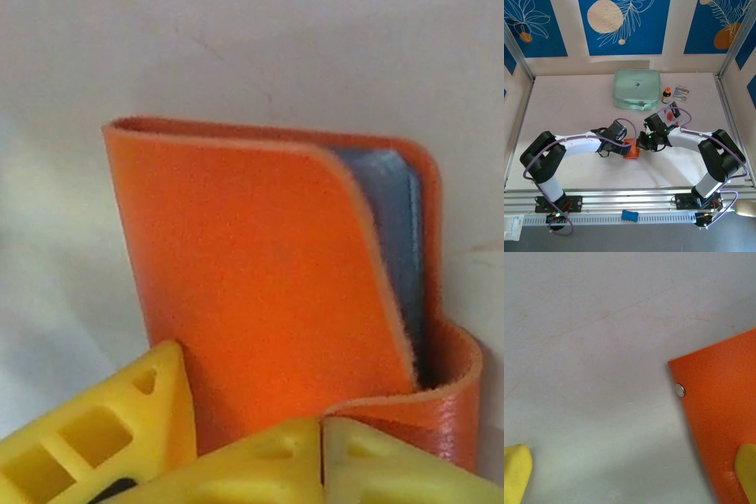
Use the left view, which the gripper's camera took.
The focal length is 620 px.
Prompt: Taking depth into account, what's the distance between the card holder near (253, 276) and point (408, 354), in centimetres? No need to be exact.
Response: approximately 3 centimeters

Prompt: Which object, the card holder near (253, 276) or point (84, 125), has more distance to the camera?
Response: point (84, 125)

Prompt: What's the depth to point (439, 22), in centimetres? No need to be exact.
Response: approximately 8 centimeters

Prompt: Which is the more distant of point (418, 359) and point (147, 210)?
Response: point (147, 210)

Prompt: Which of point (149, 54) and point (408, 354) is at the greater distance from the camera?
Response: point (149, 54)

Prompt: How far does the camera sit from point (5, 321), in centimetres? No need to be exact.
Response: approximately 22 centimeters

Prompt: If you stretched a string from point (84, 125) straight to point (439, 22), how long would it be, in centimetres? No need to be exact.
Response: approximately 9 centimeters

